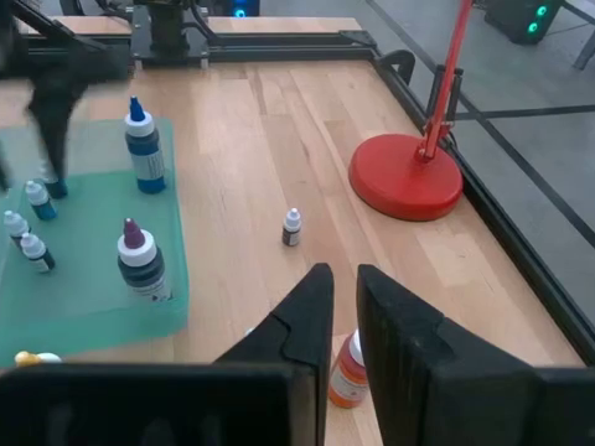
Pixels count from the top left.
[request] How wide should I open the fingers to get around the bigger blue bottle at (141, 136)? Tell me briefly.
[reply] In reality, the bigger blue bottle at (141, 136) is 32 mm wide.
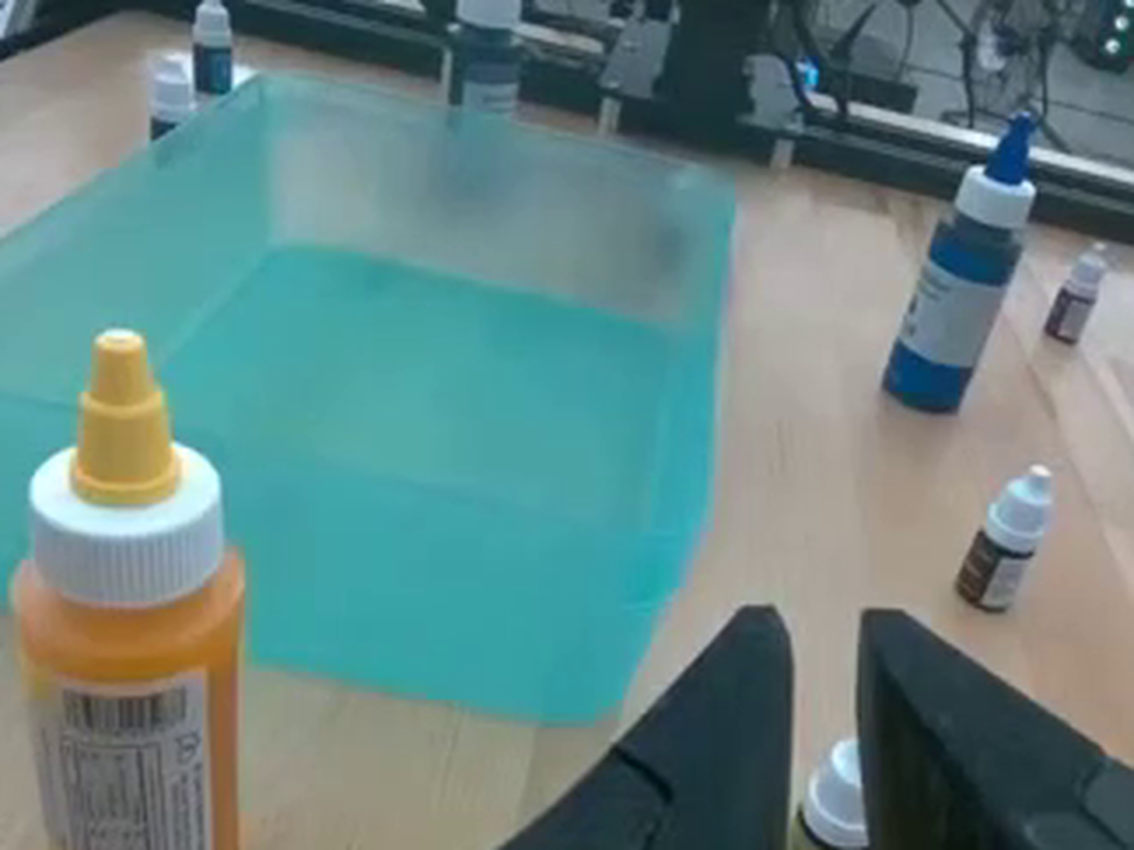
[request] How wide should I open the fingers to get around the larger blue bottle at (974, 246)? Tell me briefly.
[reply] In reality, the larger blue bottle at (974, 246) is 33 mm wide.
